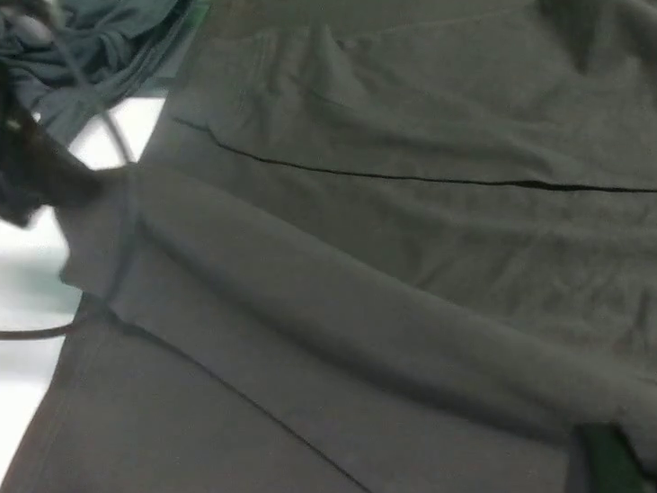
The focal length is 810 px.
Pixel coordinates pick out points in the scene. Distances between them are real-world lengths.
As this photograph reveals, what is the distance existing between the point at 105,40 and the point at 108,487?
354 millimetres

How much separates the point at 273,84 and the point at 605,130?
249 mm

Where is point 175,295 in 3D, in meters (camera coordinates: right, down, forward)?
(-0.100, 0.032, 0.545)

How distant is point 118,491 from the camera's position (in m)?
0.480

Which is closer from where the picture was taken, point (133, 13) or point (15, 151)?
point (15, 151)

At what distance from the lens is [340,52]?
0.627 meters

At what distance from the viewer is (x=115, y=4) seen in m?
0.686

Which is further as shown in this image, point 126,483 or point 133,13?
point 133,13

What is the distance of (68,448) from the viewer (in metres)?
0.506

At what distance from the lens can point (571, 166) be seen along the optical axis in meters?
0.520

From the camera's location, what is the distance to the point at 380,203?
54.4 cm

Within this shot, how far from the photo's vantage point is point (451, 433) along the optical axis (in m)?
0.447

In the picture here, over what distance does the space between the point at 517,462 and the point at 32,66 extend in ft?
1.644

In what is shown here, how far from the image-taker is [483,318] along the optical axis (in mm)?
475

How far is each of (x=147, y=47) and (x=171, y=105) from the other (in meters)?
0.065

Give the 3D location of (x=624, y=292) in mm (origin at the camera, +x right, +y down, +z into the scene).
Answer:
(173, 27, 468)

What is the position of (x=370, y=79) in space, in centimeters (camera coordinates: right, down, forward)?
(3.1, -12.4, 60.8)

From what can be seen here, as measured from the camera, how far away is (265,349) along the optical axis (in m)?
0.508

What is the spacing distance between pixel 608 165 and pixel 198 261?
0.273 m

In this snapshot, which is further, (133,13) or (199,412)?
(133,13)

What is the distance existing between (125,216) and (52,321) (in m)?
0.090
